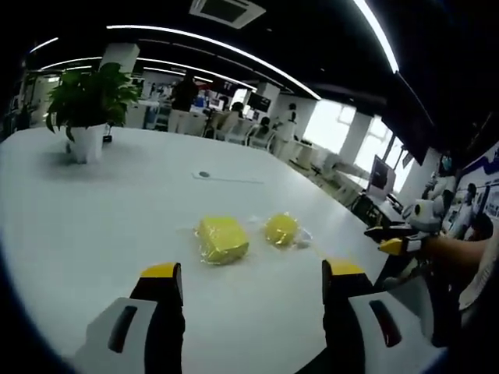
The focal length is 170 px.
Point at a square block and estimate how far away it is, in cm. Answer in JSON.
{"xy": [222, 238], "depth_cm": 28.4}
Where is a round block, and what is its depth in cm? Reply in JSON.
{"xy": [281, 229], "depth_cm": 37.9}
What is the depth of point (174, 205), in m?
0.37
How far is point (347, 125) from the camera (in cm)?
439.0
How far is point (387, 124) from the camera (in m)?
0.61
